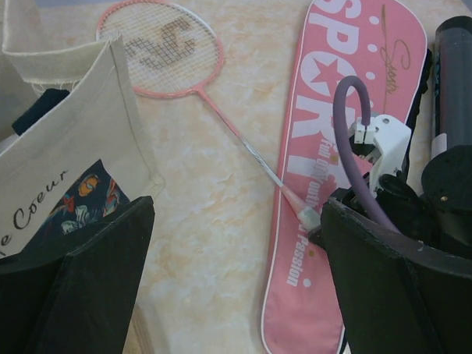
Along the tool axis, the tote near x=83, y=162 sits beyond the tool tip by 8.2 centimetres.
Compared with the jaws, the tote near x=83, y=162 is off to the left.
